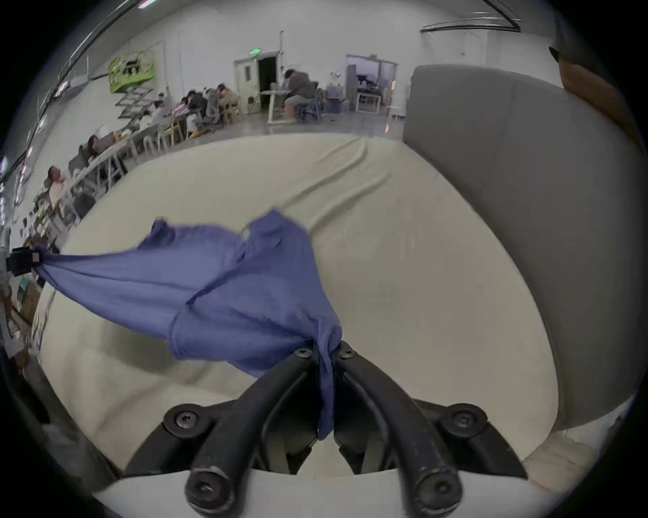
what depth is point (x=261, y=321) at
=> 6 in
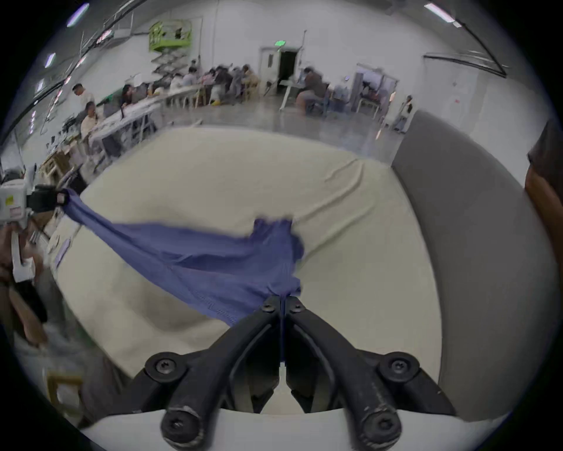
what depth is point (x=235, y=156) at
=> 31 in
